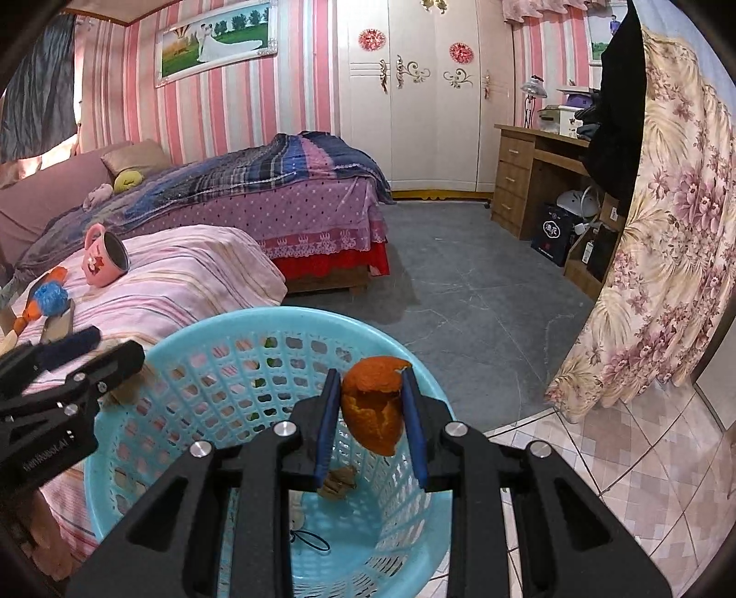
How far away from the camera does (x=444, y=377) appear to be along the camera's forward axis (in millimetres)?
793

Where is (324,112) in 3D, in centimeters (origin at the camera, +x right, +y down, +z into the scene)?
(-42.8, -183.8, 227.7)

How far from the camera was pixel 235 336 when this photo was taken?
0.753 ft

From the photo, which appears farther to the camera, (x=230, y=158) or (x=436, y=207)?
(x=436, y=207)

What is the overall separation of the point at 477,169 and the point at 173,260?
8.310ft

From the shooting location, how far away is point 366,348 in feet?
0.70

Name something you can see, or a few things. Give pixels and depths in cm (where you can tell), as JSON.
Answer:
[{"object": "light blue plastic waste basket", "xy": [276, 322], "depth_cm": 23.3}, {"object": "wooden desk", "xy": [534, 175], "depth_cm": 139.2}, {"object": "floral curtain", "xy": [653, 258]}, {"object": "orange peel", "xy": [375, 405], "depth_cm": 10.9}, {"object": "walnut shell", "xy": [338, 481], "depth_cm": 29.8}]

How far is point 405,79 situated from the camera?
5.628 feet

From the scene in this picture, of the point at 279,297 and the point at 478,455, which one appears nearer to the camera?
the point at 478,455

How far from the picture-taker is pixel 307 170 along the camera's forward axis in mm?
830

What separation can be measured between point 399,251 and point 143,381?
1.40 metres

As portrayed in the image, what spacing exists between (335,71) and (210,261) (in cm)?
271.0

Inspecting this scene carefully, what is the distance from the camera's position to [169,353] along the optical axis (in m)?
0.19

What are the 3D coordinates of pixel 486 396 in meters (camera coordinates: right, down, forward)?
(0.336, 0.269, 0.729)

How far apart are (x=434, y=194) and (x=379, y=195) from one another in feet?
5.37

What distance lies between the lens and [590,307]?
3.430ft

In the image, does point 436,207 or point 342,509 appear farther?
point 436,207

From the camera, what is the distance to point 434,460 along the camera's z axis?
65mm
